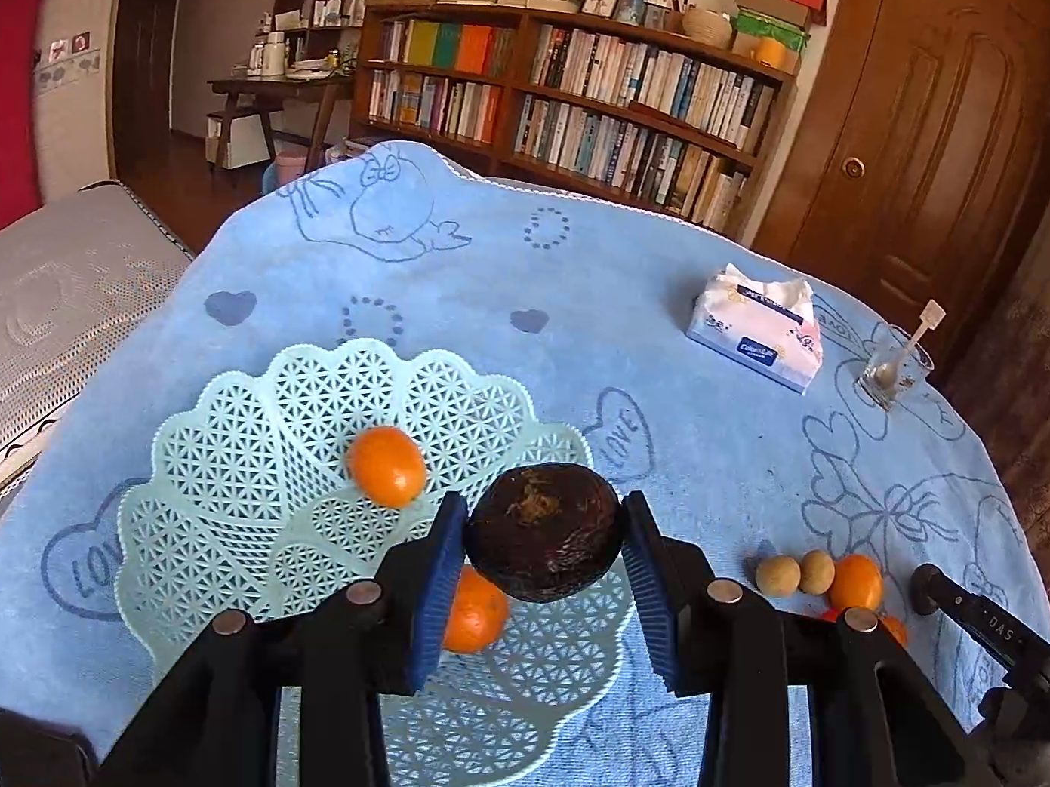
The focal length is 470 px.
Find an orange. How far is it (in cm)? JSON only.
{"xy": [384, 461], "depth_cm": 21.0}
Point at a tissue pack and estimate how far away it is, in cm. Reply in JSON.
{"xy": [762, 325], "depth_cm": 37.6}
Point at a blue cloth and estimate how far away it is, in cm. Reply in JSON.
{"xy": [568, 294], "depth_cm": 40.9}
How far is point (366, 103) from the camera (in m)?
1.64
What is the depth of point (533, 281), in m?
0.41
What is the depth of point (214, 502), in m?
0.17
